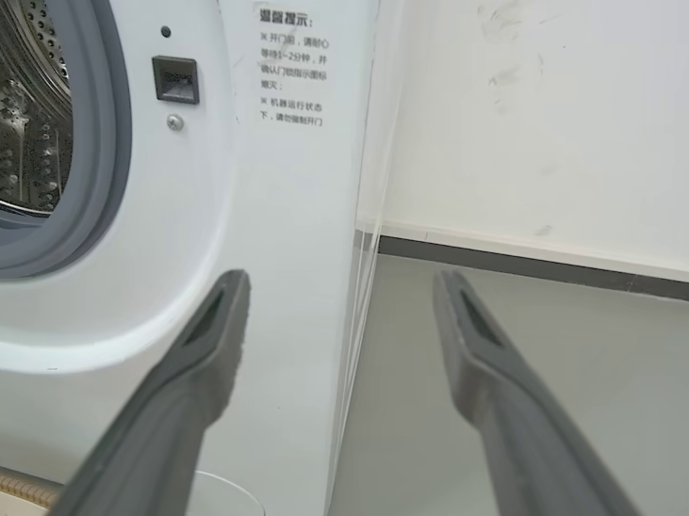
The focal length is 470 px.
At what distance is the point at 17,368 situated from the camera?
384 millimetres

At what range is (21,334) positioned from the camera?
0.385 meters

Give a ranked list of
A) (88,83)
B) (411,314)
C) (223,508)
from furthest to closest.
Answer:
(411,314) → (223,508) → (88,83)

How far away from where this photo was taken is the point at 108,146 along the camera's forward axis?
26.2 cm

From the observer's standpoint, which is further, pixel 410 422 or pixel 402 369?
pixel 402 369

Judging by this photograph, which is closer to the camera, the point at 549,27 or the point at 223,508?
the point at 223,508

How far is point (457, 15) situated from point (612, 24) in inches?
8.95

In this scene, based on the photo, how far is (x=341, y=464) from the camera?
590 mm

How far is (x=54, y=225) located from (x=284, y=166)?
18.1cm

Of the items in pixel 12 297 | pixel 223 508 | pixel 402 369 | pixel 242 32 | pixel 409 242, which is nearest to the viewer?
pixel 242 32

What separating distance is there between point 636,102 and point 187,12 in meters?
0.762

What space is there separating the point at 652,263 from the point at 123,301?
917 millimetres

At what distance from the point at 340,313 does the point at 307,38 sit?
153 mm

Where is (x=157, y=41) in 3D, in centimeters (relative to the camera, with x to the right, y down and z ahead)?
(-9.2, -10.7, 22.6)

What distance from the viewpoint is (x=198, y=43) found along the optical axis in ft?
0.731

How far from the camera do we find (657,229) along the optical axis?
0.843 meters

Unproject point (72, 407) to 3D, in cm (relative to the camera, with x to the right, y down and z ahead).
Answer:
(-24.1, 13.2, 40.1)

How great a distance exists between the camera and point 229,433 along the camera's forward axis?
1.246 feet

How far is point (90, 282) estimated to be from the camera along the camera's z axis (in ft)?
1.099

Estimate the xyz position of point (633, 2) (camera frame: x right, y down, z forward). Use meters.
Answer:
(0.420, -0.372, 0.671)

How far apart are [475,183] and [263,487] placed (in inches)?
25.31

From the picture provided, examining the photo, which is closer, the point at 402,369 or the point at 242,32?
the point at 242,32

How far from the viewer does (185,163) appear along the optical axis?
0.862 ft
